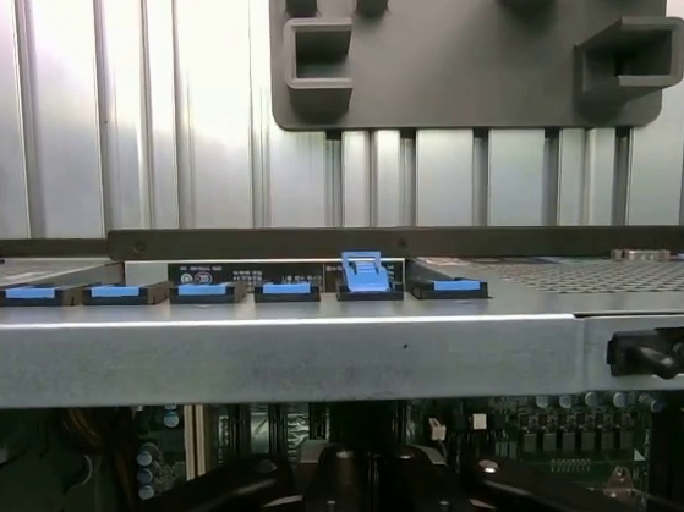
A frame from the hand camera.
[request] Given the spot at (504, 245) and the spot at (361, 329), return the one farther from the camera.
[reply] the spot at (504, 245)
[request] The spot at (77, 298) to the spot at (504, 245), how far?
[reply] 0.20 meters
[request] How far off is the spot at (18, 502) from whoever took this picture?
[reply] 0.16 meters
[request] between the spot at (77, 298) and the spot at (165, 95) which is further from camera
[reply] the spot at (165, 95)
